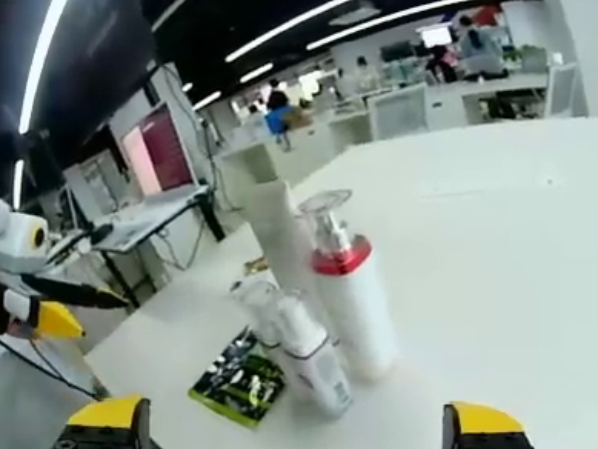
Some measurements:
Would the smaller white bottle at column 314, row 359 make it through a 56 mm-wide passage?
yes

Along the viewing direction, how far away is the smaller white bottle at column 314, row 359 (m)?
0.218

